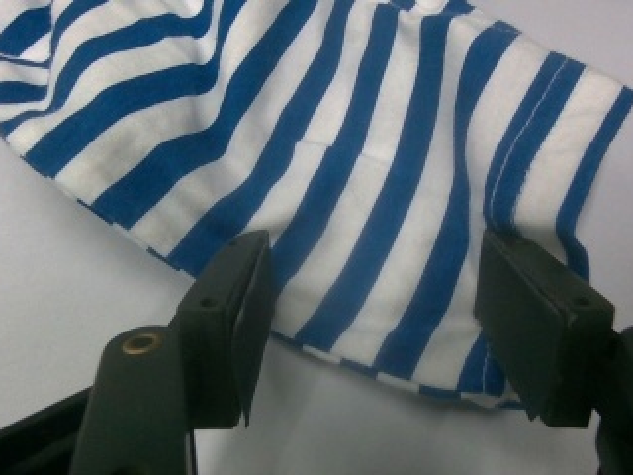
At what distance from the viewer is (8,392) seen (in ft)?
0.338

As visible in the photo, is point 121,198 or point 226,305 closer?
point 226,305

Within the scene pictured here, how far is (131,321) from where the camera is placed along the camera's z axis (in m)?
0.108

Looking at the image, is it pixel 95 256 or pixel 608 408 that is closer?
pixel 608 408

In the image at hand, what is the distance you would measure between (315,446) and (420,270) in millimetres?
46

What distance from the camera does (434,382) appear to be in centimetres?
9.7

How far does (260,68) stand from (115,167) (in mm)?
47

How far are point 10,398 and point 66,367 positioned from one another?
0.013 meters

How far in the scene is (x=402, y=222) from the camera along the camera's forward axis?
0.323 feet

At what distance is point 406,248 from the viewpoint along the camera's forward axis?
9.6 centimetres

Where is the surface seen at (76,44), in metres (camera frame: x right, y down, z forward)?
(-0.057, -0.046, 0.104)

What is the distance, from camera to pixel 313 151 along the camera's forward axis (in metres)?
0.108

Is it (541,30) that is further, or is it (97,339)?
(541,30)

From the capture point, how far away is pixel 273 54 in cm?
11.9

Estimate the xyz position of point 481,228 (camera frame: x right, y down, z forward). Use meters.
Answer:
(0.037, -0.002, 0.095)

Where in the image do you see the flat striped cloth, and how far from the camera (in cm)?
(341, 179), 10.4 cm

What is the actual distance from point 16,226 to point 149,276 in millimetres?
44

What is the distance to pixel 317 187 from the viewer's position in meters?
0.103
